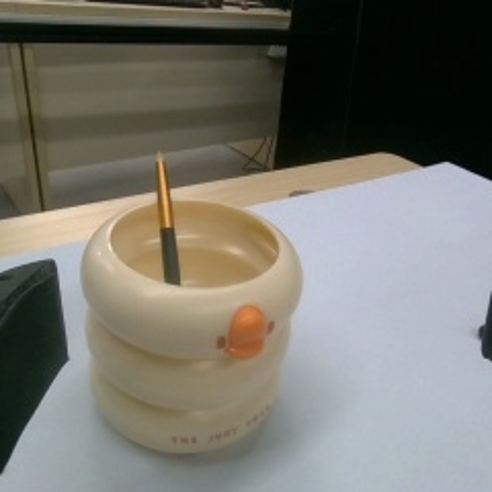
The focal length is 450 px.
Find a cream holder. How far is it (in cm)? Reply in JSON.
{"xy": [189, 341], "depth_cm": 17.3}
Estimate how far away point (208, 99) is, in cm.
168.1
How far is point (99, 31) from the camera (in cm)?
95.4
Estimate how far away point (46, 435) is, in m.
0.220
